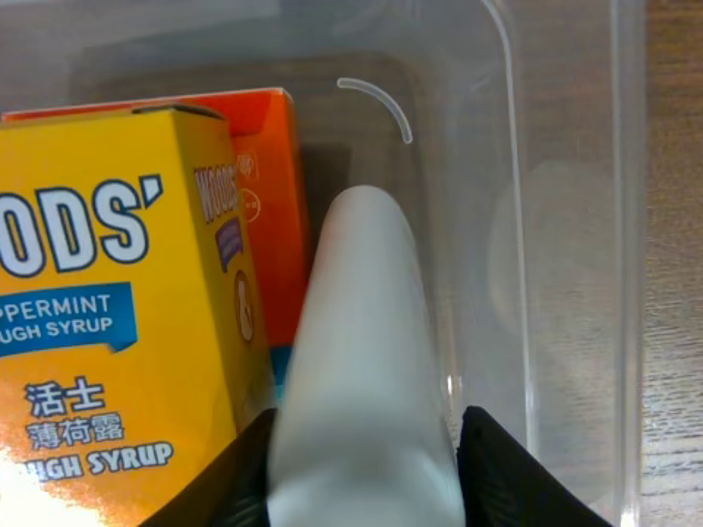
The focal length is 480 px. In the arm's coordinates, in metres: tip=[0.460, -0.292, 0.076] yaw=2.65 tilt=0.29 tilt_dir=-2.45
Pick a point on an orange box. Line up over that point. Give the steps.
Orange box: pixel (257, 110)
Going straight down, the gripper lands at: (372, 432)
Offset right in the image ≈ -0.026 m
Offset up in the image ≈ 0.066 m
Image right, in the arm's axes = (cos(yaw), sin(yaw)) = (cos(2.65), sin(2.65)) = (-0.882, 0.472)
Image up, in the arm's axes = (-sin(yaw), cos(yaw)) = (-0.472, -0.882)
Move = offset right · image right + offset up · image up = -0.026 · (-0.882, 0.472) + 0.066 · (-0.472, -0.882) = (-0.008, -0.070) m
Goal = tip + move = (0.460, -0.292) + (-0.008, -0.070) = (0.452, -0.362) m
Distance to move = √((-0.008)² + (-0.070)²) = 0.070 m
Already lined up (within 0.02 m)? 0.070 ≥ 0.02, so no
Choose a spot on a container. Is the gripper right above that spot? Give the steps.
Container: pixel (469, 97)
Going straight down, the gripper lands at: (372, 432)
Offset right in the image ≈ 0.041 m
Offset up in the image ≈ 0.078 m
Image right, in the arm's axes = (cos(yaw), sin(yaw)) = (cos(2.65), sin(2.65)) = (-0.882, 0.472)
Image up, in the arm's axes = (-sin(yaw), cos(yaw)) = (-0.472, -0.882)
Move = offset right · image right + offset up · image up = 0.041 · (-0.882, 0.472) + 0.078 · (-0.472, -0.882) = (-0.073, -0.049) m
Goal = tip + move = (0.460, -0.292) + (-0.073, -0.049) = (0.387, -0.341) m
Distance to move = √((-0.073)² + (-0.049)²) = 0.088 m
Lined up (within 0.02 m)? 0.088 ≥ 0.02, so no
